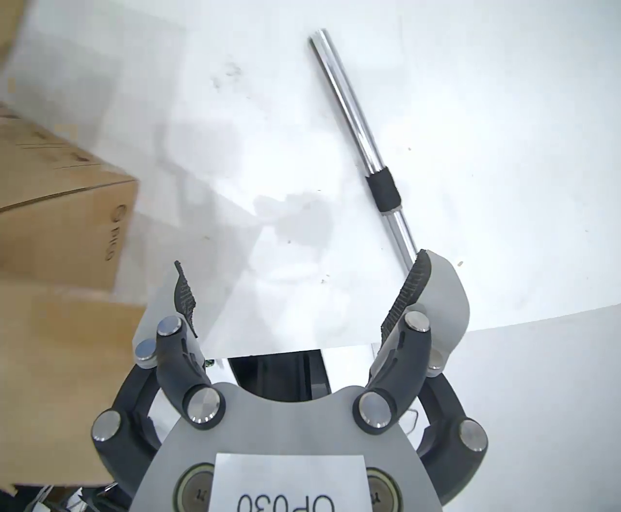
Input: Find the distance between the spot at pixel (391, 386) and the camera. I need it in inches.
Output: Roughly 2.5 inches
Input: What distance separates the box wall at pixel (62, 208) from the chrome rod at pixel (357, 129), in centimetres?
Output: Roughly 21.0 centimetres
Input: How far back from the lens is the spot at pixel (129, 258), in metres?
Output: Roughly 0.254 metres
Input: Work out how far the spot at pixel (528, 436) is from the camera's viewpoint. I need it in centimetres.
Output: Roughly 128.4 centimetres
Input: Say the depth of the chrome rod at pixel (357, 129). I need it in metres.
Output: Roughly 0.170 metres
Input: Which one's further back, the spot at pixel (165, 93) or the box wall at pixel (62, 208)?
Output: The spot at pixel (165, 93)
